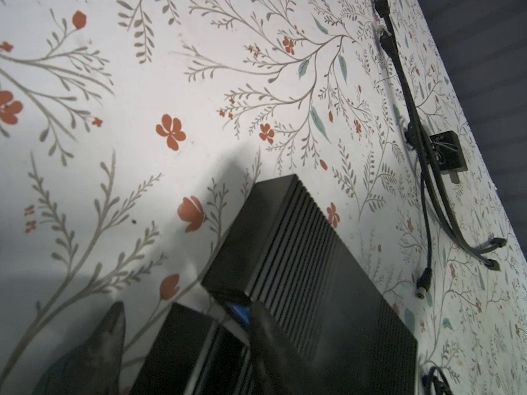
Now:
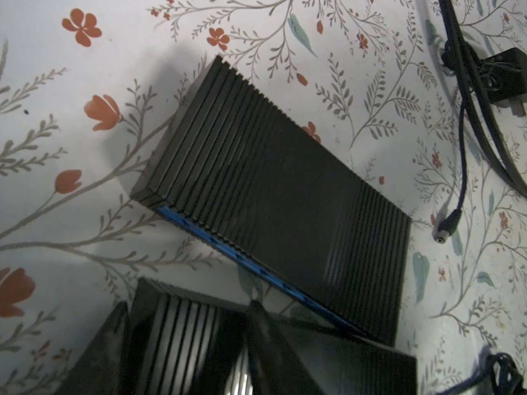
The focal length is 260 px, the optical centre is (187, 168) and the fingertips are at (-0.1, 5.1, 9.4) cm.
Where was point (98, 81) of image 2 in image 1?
[186, 183]
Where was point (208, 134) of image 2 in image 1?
[287, 244]
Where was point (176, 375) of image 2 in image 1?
out of view
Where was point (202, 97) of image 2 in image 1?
[283, 212]
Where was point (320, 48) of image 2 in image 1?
[332, 135]
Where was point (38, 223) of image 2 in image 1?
[148, 334]
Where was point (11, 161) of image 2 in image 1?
[124, 274]
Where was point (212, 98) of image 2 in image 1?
[289, 213]
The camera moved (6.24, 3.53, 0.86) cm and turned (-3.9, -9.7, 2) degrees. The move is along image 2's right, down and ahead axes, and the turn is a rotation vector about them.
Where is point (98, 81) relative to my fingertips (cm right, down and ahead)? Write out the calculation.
Match in image 1: (186, 183)
Lens distortion: small
With the camera's turn undone = (186, 183) rotated by (3.9, 9.7, -2) degrees = (231, 165)
Parallax in x = 231 - 98 = 133 px
Pixels from centre = 231 - 187 = 44 px
Depth = (focal length × move right - pixels from centre × move ahead) / parallax = (260 × 6.24 - 44 × 0.86) / 133 = (1622.4 - 37.84) / 133 = 1584.56 / 133 = 11.9 cm
Right of the camera ≈ -4.1 cm
Down from the camera ≈ -3.7 cm
From the fingertips = (right, down, depth) - fingertips = (-4.1, -3.7, 11.9) - (-0.1, 5.1, 9.4) = (-4.0, -8.8, 2.5) cm
Between the fingers? no
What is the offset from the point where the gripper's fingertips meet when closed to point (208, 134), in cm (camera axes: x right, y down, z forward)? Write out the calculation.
Match in image 1: (287, 244)
Lens distortion: small
With the camera's turn undone = (287, 244) rotated by (3.9, 9.7, -2) degrees = (342, 226)
Parallax in x = 342 - 208 = 134 px
Pixels from centre = 342 - 187 = 155 px
Depth = (focal length × move right - pixels from centre × move ahead) / parallax = (260 × 6.24 - 155 × 0.86) / 134 = (1622.4 - 133.3) / 134 = 1489.1 / 134 = 11.1 cm
Right of the camera ≈ 0.9 cm
Down from the camera ≈ -1.3 cm
From the fingertips = (right, down, depth) - fingertips = (0.9, -1.3, 11.1) - (-0.1, 5.1, 9.4) = (1.0, -6.4, 1.7) cm
Between the fingers? no
